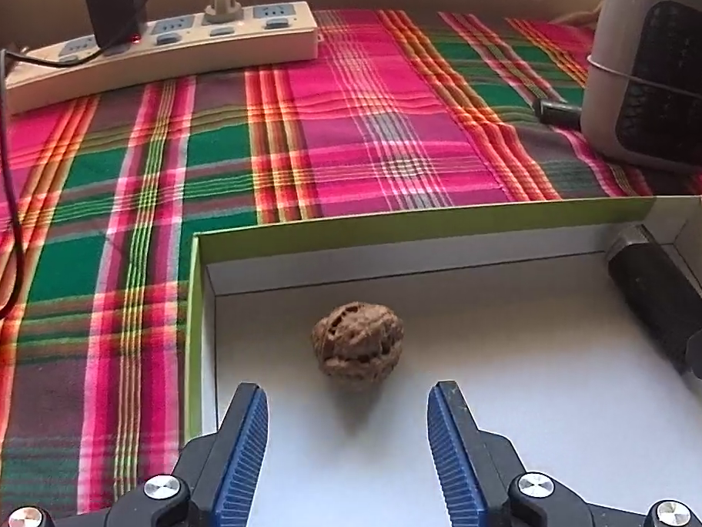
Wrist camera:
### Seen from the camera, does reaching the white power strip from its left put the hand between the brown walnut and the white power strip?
no

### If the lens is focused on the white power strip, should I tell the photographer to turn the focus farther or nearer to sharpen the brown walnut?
nearer

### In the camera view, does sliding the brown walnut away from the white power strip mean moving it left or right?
right

